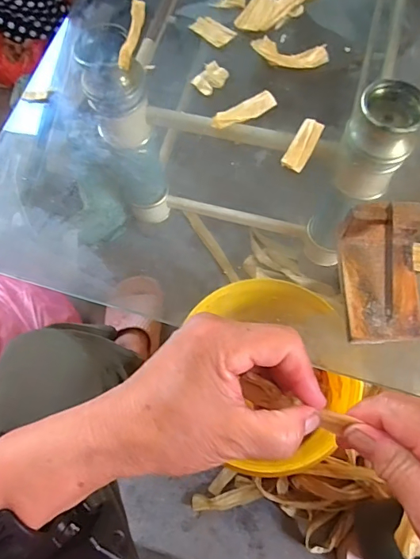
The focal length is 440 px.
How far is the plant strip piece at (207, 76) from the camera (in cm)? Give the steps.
Endpoints: (222, 67), (199, 92)
Actual size ≈ 3.8 cm
Size in pixels = √((222 − 199)² + (92 − 67)²) = 34 px
Depth = focal length × actual size / size in pixels = 440 × 3.8 / 34 = 49.2 cm
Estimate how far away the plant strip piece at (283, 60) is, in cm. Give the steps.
Endpoints: (251, 47), (329, 59)
Actual size ≈ 8.7 cm
Size in pixels = √((329 − 251)² + (59 − 47)²) = 79 px
Depth = focal length × actual size / size in pixels = 440 × 8.7 / 79 = 48.5 cm
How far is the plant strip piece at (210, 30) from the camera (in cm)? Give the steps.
Endpoints: (194, 21), (229, 42)
Actual size ≈ 4.7 cm
Size in pixels = √((229 − 194)² + (42 − 21)²) = 41 px
Depth = focal length × actual size / size in pixels = 440 × 4.7 / 41 = 50.4 cm
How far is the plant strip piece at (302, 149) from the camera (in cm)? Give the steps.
Endpoints: (317, 121), (289, 169)
Actual size ≈ 5.6 cm
Size in pixels = √((317 − 289)² + (169 − 121)²) = 56 px
Depth = focal length × actual size / size in pixels = 440 × 5.6 / 56 = 44.0 cm
